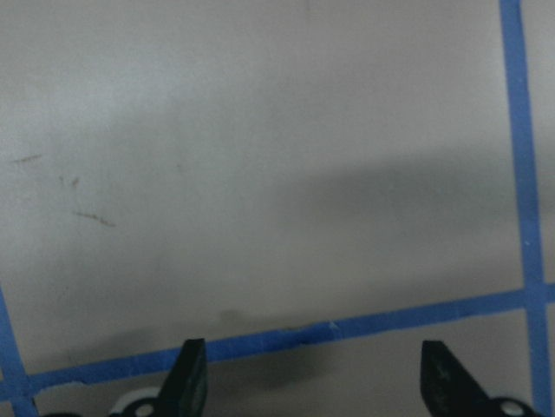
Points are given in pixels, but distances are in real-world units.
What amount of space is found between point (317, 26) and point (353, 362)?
0.497 feet

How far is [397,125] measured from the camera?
176mm

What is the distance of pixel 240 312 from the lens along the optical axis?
184 mm

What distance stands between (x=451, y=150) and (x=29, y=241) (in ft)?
0.623

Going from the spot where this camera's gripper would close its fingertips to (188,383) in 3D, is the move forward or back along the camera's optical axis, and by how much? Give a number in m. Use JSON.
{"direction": "back", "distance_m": 0.037}

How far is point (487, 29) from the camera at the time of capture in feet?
0.565

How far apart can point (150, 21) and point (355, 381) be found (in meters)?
0.185

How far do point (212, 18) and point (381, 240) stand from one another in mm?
120

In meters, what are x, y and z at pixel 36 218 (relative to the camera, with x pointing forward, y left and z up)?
(0.175, 0.106, -0.004)

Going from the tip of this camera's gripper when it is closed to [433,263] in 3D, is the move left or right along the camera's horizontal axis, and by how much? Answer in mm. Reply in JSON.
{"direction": "right", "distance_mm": 58}

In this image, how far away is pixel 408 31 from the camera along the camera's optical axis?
6.73 inches

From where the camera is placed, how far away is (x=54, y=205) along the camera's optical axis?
0.573 ft

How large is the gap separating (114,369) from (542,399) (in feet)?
0.675

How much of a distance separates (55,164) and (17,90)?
34mm

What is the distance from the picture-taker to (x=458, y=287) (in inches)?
7.35

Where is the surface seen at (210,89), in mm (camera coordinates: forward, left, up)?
(171, 30, 51)

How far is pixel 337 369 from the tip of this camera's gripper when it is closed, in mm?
37

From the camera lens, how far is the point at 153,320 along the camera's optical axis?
18.3 centimetres

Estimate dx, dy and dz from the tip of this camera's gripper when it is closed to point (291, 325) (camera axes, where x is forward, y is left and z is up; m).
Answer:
(0.026, 0.007, 0.004)

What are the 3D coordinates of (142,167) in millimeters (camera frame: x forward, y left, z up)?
(174, 59, 19)

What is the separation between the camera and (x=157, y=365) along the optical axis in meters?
0.185

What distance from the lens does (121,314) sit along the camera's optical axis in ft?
0.597
